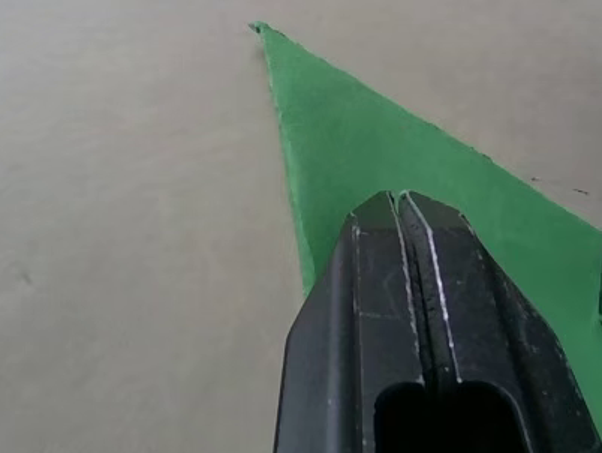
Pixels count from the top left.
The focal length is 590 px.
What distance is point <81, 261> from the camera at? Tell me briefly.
In camera coordinates, point <81, 261> has a depth of 9.8 centimetres.
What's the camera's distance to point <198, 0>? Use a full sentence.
From the viewpoint of this photo, point <198, 0> is 13.2 centimetres away.
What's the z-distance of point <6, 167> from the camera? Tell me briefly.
The distance from the camera to point <6, 167> is 10.6 centimetres.
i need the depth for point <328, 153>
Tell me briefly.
The camera's distance to point <328, 153> comes out to 10.9 centimetres.
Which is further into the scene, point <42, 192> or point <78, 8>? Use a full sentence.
Ranking point <42, 192> and point <78, 8> by depth, the farther comes out as point <78, 8>.
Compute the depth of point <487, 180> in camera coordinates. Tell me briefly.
The z-distance from the camera to point <487, 180> is 11.3 centimetres.
